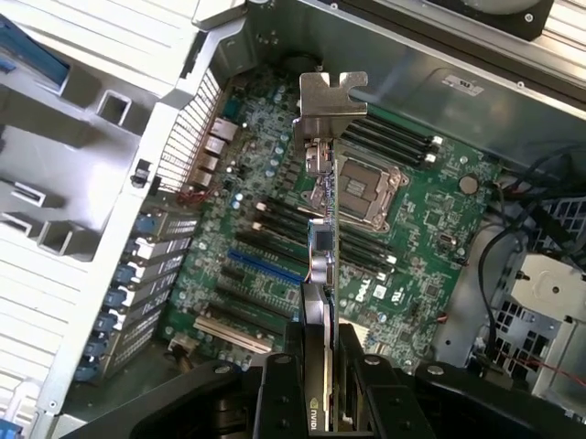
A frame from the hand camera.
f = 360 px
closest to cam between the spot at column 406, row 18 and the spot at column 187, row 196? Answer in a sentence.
The spot at column 406, row 18 is nearer the lens.
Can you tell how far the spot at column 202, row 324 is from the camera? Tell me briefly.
Close to 0.38 m.
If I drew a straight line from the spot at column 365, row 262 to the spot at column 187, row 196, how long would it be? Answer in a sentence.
It's about 0.20 m.
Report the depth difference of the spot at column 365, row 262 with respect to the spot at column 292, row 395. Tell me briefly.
0.30 m behind.
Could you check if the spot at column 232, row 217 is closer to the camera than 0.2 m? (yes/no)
No
